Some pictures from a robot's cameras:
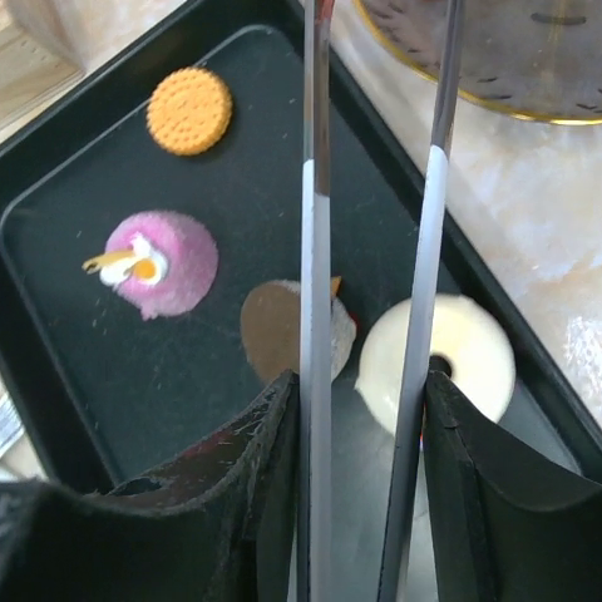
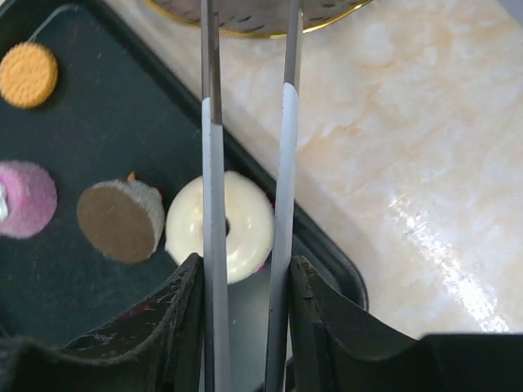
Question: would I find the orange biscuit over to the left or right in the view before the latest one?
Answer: Left.

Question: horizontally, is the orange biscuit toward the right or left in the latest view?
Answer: Left.

